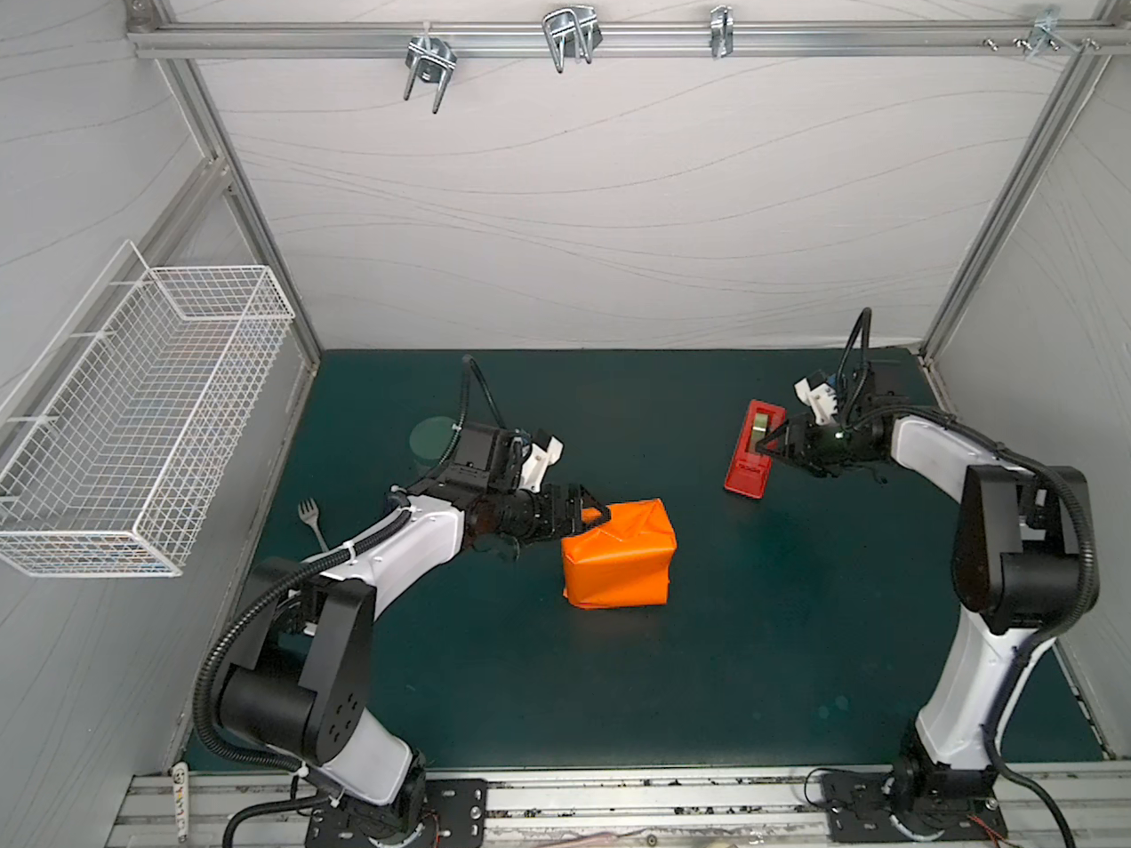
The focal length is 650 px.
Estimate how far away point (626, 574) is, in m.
0.858
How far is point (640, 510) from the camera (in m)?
0.865
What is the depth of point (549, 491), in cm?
80.9
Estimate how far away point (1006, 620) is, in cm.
55.2
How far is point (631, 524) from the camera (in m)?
0.846
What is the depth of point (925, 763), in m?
0.664
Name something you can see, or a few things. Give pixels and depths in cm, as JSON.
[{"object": "silver metal fork", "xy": [308, 511], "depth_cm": 99.9}]
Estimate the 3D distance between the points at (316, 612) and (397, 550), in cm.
8.0
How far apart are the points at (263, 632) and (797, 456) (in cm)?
67.7
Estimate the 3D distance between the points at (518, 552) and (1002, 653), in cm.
51.0
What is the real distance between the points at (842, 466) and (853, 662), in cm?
26.0
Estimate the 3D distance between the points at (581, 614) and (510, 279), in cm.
60.0
